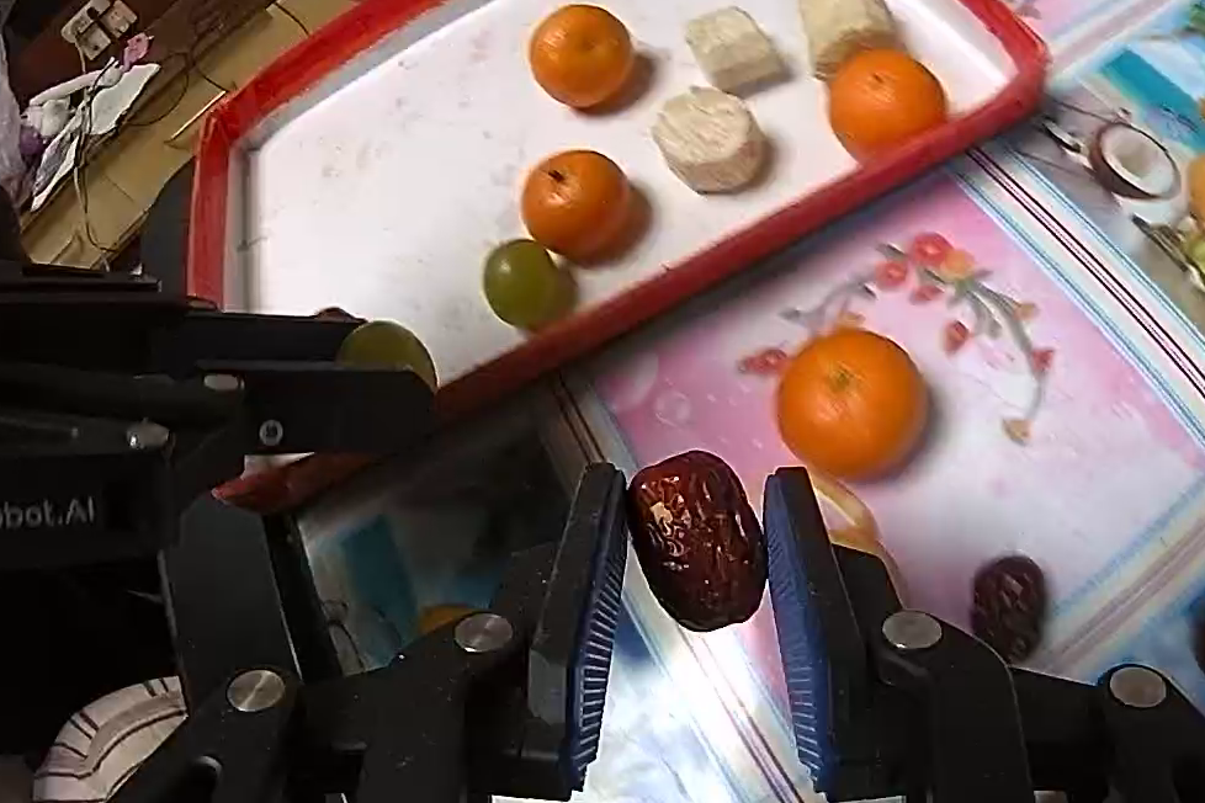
Before I do anything, I need to know how wide the wrinkled red date located at (x=693, y=526) is.
A. 40 millimeters B. 20 millimeters
B
Guess how far the red-rimmed white tray located at (x=357, y=176) is from the lens.
A. 288 millimeters B. 173 millimeters
A
checking depth order, the wrinkled red date located at (x=693, y=526) or the green grape located at (x=529, y=287) nearer the camera?
A. the wrinkled red date B. the green grape
A
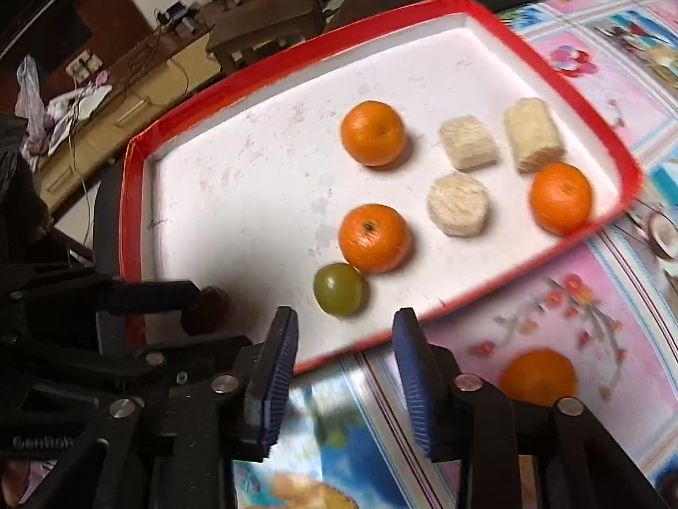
Before I do anything, I need to know how wide the green grape located at (x=338, y=283) is.
A. 12 millimeters B. 24 millimeters
B
Guess how far the green grape located at (x=338, y=283) is from the lens.
A. 109 millimeters B. 161 millimeters
B
